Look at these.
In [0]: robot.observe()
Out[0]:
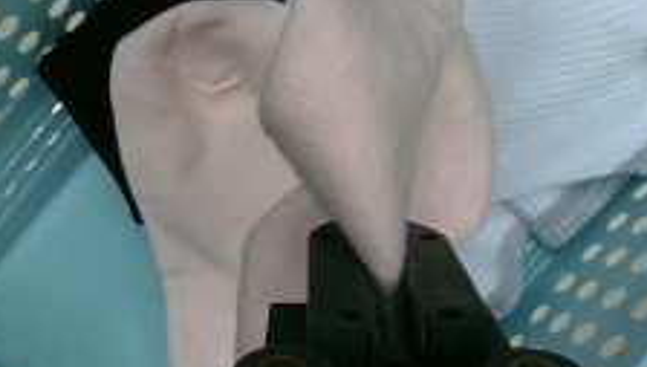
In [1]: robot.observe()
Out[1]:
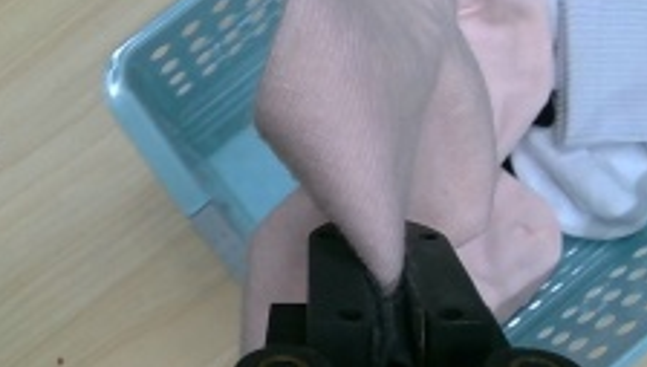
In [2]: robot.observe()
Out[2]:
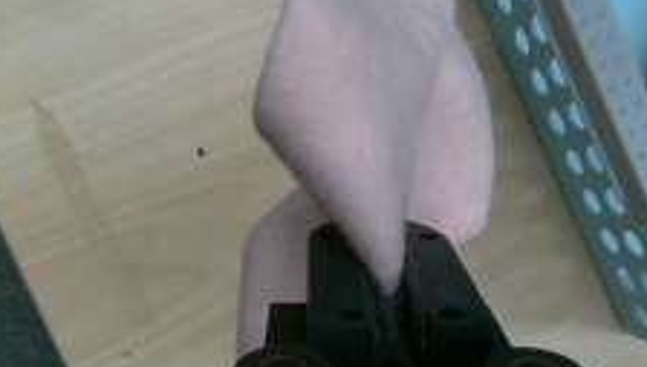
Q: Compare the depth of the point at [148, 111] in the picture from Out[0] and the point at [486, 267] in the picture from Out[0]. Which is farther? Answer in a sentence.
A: That would be the point at [486, 267] in the picture from Out[0].
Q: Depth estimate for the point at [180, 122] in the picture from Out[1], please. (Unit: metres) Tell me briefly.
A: Estimated at 0.309 m.
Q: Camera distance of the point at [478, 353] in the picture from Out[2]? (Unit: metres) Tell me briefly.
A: 0.078 m.
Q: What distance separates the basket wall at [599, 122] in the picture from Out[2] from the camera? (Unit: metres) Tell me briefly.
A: Around 0.163 m.
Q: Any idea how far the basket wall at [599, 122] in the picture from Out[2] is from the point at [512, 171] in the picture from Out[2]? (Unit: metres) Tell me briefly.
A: Close to 0.077 m.
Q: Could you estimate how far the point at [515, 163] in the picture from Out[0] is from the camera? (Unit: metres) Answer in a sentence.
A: It's about 0.230 m away.
